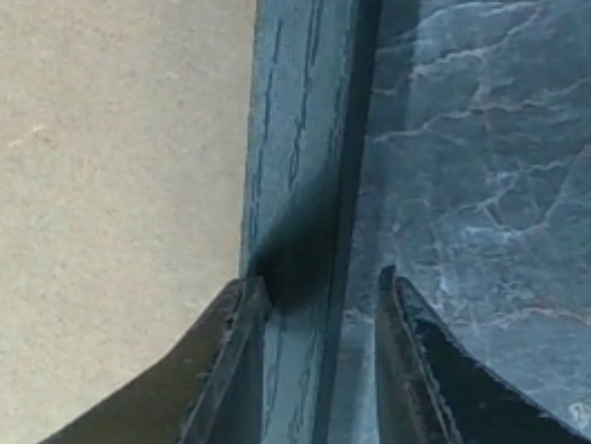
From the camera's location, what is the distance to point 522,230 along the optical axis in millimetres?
152

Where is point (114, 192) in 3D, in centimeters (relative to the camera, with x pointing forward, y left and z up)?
(16.0, 3.0, 0.5)

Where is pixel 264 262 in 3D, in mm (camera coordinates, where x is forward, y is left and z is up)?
(159, 5, -6)

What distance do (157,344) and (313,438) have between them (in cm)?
3.3

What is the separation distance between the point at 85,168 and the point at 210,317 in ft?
0.155

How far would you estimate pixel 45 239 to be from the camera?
0.168 meters

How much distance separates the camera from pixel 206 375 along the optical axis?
102 mm

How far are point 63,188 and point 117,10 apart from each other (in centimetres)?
3.4

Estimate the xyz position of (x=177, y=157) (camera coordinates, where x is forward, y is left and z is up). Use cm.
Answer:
(15.4, 1.9, 1.0)

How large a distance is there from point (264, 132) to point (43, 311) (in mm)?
57

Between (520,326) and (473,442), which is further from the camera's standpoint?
(520,326)

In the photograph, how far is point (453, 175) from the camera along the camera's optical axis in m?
0.151

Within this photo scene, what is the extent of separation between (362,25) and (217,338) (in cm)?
5.3

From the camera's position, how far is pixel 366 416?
0.178 metres

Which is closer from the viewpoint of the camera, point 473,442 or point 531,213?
point 473,442

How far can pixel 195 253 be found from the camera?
162 millimetres

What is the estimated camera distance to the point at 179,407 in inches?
3.67

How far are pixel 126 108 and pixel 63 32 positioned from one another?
0.015 meters

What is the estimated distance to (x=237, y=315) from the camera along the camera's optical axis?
12.2cm

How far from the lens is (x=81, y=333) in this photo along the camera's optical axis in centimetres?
17.6
